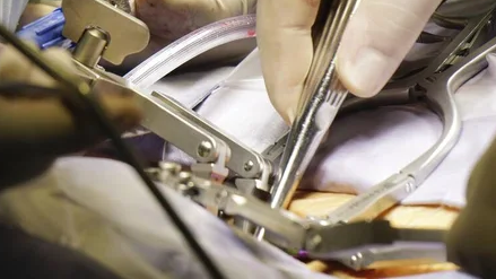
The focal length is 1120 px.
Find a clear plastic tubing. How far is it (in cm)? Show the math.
Position in the image: (191, 49)
Edge pixels: (128, 80), (255, 16)
Apparent size = sqrt((255 - 128)**2 + (80 - 16)**2) = 142 px
Real size ~ 7.4 cm
Depth = focal length * real size / apparent size = 1120 * 7.4 / 142 = 58.4 cm
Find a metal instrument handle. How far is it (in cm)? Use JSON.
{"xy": [320, 88], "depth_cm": 51.8}
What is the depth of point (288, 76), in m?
0.533
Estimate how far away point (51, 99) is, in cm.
33.8
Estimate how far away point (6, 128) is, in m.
0.332
